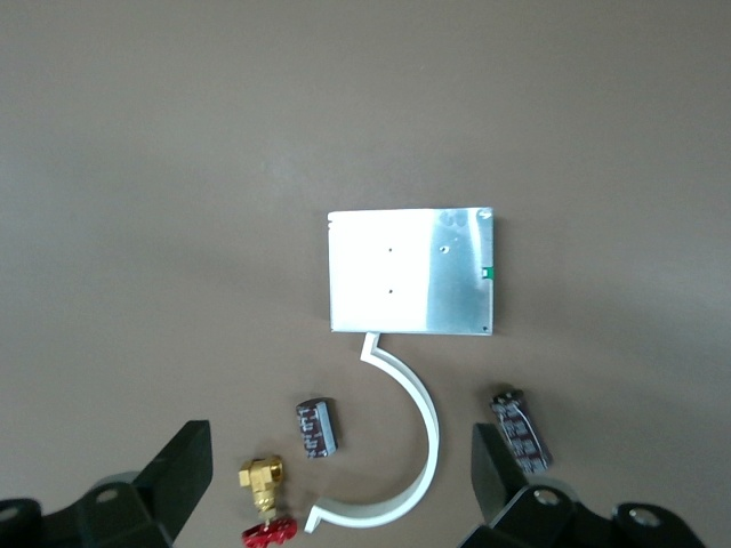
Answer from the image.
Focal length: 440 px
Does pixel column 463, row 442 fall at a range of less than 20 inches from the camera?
Yes
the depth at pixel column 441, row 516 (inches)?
15.7 inches
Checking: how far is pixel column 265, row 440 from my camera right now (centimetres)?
43.1 centimetres
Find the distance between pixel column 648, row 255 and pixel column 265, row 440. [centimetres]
37.6 centimetres
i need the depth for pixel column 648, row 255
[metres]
0.346 metres
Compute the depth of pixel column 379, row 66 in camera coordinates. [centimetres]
38.0 centimetres
